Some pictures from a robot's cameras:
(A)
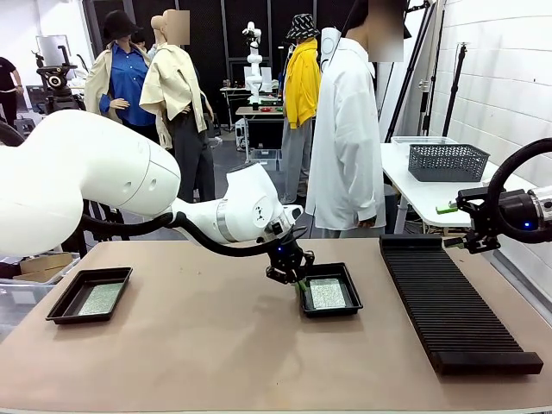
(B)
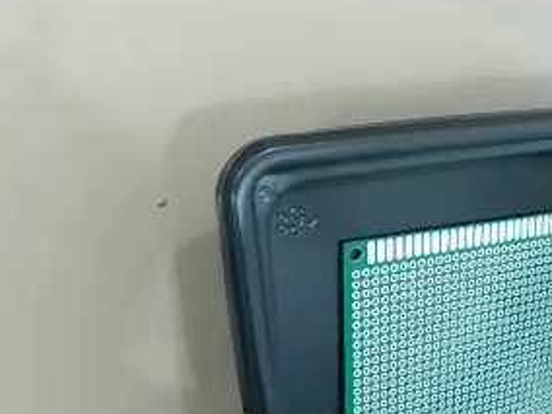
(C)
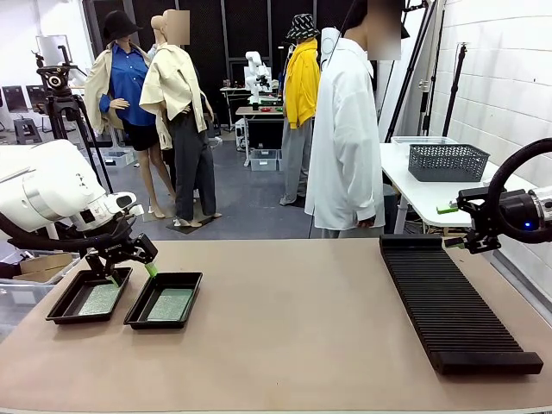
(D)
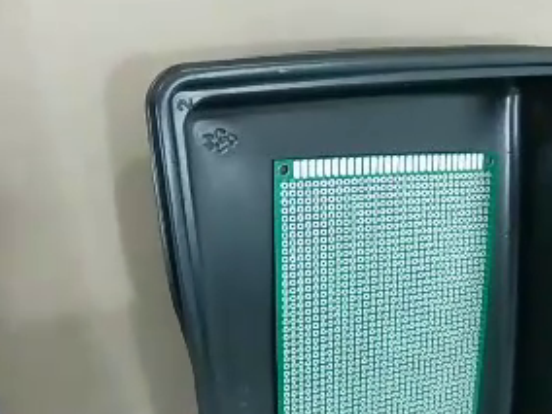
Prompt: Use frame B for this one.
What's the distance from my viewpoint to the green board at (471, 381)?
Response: 16.4 centimetres

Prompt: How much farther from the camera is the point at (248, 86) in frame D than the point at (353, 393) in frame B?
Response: 2.4 centimetres

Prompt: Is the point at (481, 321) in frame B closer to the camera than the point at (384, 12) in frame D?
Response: yes

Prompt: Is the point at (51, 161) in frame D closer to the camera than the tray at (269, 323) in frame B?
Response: no

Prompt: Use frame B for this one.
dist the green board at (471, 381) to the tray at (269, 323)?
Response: 7.3 centimetres

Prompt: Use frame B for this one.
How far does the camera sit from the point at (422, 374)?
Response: 15.8 centimetres

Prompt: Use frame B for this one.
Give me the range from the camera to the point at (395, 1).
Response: 14.7 centimetres

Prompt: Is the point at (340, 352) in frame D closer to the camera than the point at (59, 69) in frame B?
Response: no

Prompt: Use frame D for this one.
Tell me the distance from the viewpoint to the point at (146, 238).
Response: 19.8 centimetres

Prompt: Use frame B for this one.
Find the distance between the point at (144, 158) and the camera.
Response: 13.2 centimetres

